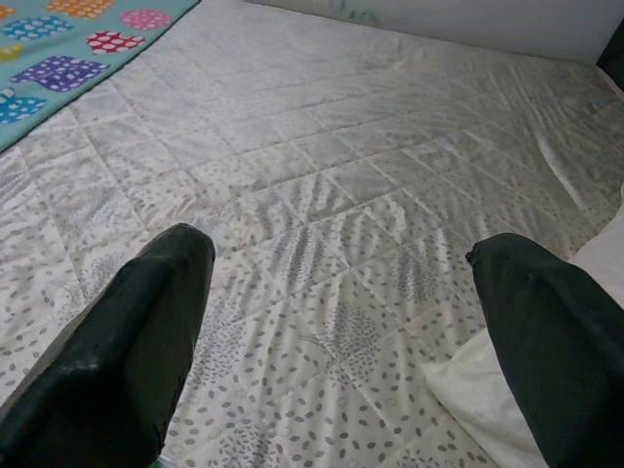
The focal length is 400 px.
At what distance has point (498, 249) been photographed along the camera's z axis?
0.300ft

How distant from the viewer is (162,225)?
0.551 meters

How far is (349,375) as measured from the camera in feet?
1.410

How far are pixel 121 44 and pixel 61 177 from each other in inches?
18.99

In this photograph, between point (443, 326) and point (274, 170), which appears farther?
point (274, 170)

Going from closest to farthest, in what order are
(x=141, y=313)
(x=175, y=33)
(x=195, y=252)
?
1. (x=141, y=313)
2. (x=195, y=252)
3. (x=175, y=33)

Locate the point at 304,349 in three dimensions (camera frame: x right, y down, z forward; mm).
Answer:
(-6, 133, 445)

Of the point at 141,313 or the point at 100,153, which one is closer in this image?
the point at 141,313

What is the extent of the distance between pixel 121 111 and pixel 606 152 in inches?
39.82

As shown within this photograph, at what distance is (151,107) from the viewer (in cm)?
75.7

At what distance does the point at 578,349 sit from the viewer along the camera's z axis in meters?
0.065

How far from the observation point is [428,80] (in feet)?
3.267

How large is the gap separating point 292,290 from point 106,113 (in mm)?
509

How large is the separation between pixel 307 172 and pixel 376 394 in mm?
380

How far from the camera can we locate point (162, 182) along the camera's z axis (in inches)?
24.10

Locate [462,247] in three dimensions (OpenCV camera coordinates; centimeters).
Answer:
(23.0, 2.4, 59.6)

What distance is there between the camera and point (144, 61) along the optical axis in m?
0.880

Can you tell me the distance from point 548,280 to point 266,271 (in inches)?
17.91

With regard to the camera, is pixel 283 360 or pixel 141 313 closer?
pixel 141 313

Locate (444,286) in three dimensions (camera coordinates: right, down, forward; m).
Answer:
(0.182, 0.074, 0.538)

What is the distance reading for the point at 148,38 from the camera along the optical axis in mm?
957

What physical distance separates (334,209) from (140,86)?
504 millimetres

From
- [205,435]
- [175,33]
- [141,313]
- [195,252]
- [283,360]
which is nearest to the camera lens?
[141,313]
